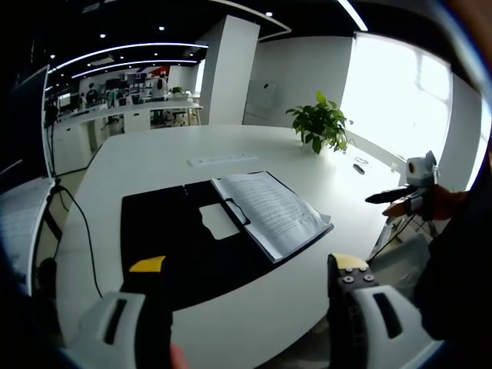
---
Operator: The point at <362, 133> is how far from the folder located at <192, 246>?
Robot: 260.7 cm
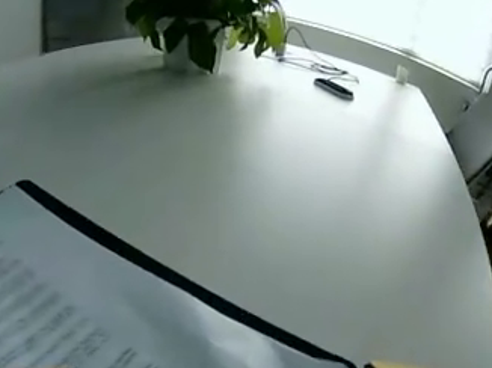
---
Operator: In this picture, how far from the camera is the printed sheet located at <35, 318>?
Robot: 13.5 cm
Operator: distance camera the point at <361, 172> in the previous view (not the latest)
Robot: 82.9 cm
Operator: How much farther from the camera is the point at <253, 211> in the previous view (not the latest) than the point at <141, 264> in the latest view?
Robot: 18.7 cm
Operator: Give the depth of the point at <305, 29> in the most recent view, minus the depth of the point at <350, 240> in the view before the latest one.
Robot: 165.4 cm
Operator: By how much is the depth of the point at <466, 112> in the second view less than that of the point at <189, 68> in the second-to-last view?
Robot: 439.8 cm
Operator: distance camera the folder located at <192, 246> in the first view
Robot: 28.2 cm
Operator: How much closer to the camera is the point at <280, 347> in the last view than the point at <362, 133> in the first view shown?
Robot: 175.6 cm
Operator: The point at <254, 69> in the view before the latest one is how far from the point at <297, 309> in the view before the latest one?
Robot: 421.8 cm
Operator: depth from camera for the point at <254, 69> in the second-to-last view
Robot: 318.9 cm
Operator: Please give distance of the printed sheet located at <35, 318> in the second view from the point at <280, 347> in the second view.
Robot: 13.7 cm
